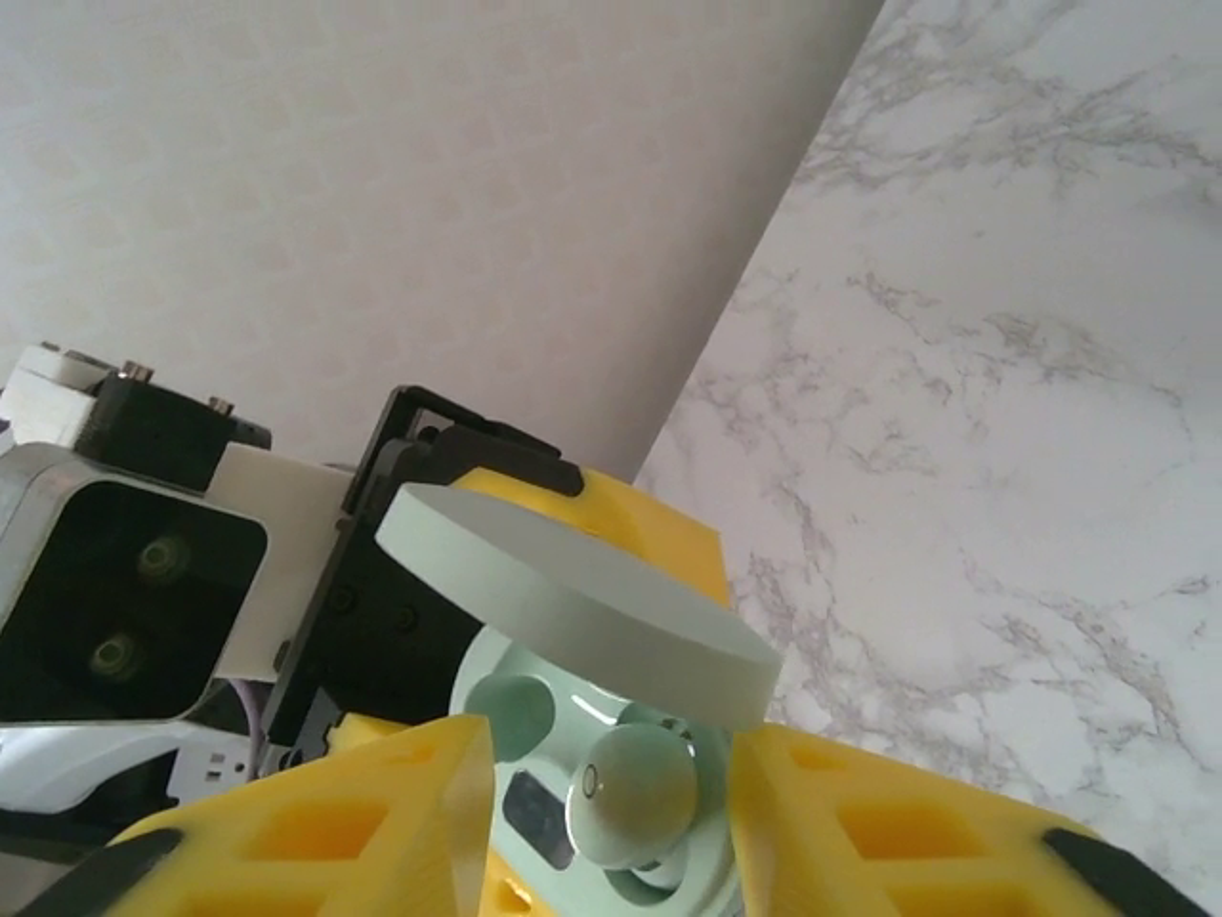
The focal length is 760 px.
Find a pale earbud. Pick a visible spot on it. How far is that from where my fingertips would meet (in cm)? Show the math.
Where the fingertips would meet: at (614, 750), depth ≈ 9.3 cm
Pale earbud: at (631, 807), depth ≈ 9.4 cm
Forward = object depth - fingertip depth = 9.4 - 9.3 = 0.1 cm
Right of the fingertips ≈ 0.2 cm
Down from the fingertips ≈ 0.7 cm
Distance = sqrt(forward^2 + right^2 + down^2) = sqrt(0.1^2 + 0.2^2 + 0.7^2) = 0.7 cm
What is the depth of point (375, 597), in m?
0.166
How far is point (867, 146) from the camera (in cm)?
62.7
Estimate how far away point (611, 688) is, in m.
0.074
